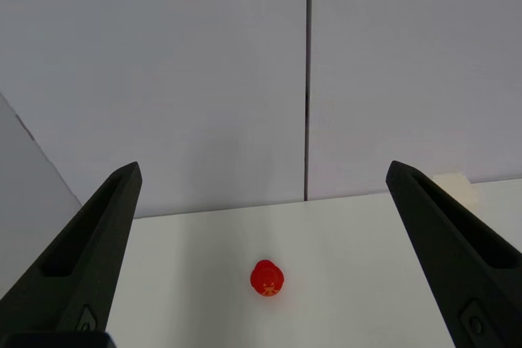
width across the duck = 47 millimeters
